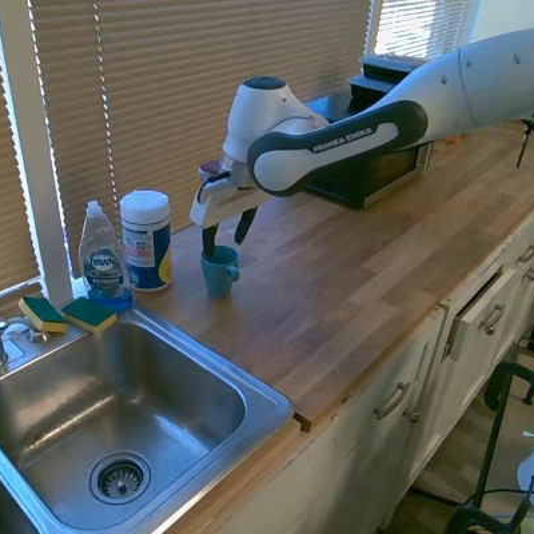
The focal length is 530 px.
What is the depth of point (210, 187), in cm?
92.1
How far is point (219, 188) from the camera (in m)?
0.923
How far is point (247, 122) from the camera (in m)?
0.861
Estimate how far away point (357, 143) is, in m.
0.726
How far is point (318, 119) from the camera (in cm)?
85.3
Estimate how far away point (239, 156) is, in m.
0.903
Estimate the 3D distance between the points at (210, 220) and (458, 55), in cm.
45.4
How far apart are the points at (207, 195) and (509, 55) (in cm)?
46.9
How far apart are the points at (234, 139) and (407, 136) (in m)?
0.290
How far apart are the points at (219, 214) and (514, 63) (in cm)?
49.2
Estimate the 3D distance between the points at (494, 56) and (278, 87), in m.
0.300
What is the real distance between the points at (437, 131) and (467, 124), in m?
0.038
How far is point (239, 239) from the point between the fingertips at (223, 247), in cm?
4.0
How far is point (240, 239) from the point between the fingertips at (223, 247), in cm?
4.1
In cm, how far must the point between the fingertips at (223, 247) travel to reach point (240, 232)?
4.7
